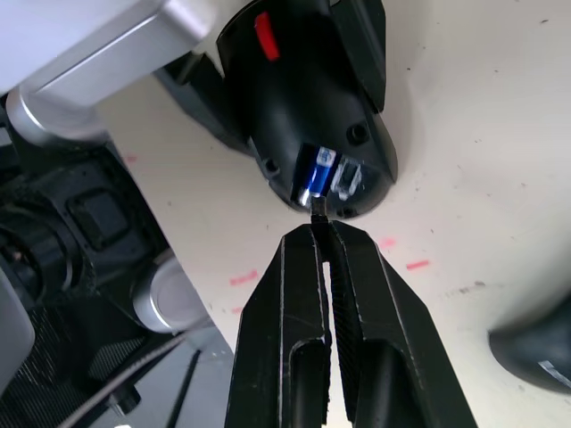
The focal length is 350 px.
Along the viewing direction, how far away is pixel column 383, row 283? (Unit: mm) Digits only. 69
need distance pixel column 157, row 310 to pixel column 564, row 169
(Unit: mm) Digits only. 362
What distance is pixel column 157, row 310 from the camera at? (Unit: mm) Digits only. 372
